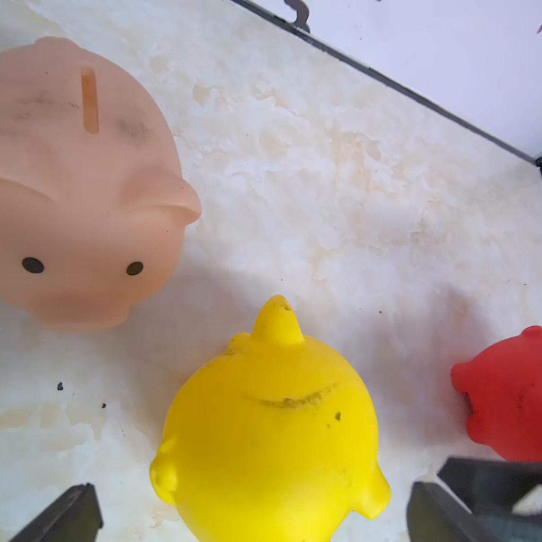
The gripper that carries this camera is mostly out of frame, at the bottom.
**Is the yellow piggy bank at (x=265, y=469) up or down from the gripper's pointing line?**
down

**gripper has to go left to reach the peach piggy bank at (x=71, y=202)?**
Yes

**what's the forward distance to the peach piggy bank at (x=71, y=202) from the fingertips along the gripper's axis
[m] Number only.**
0.064

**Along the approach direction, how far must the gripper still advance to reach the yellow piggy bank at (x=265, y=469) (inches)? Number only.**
1.4

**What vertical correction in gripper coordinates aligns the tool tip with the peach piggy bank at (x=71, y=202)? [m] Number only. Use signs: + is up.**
0.062

